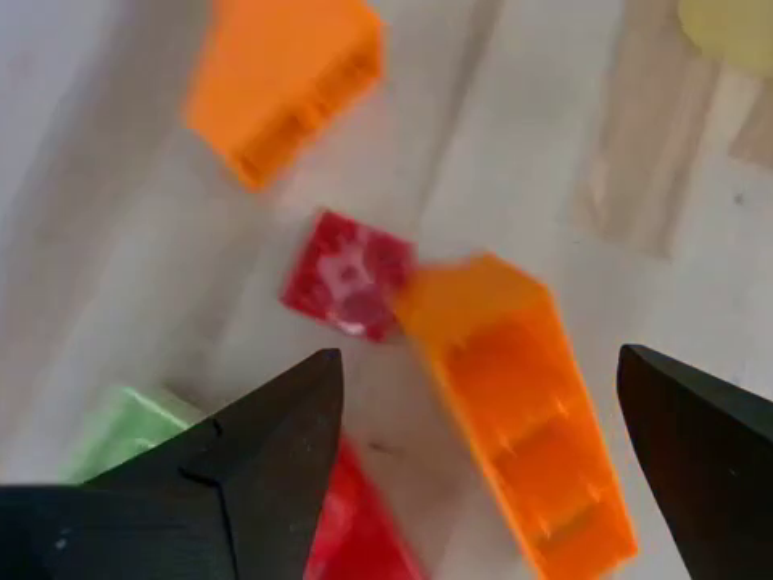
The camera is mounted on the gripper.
Were the photo printed and hung upside down on a wall, which of the red block at column 351, row 273 or the long orange block at column 517, row 411 would be seen nearer the ceiling?
=> the long orange block
Turn the image a quarter turn counterclockwise. Which of the light green block at column 132, row 435 or the red block at column 351, row 273 would then be further left?
=> the red block
A mislabeled point sits on the light green block at column 132, row 435 although it was supposed to mark the red block at column 351, row 273. Is the mistake an offset to the right or left?
=> left
When the light green block at column 132, row 435 is pulled away from the long orange block at column 517, row 411, which side of the light green block at column 132, row 435 goes last, left or right?
=> right
Suppose the long orange block at column 517, row 411 leans over sideways onto the red block at column 351, row 273. Which side of the long orange block at column 517, row 411 should be propped, left or right, camera's view?
=> left
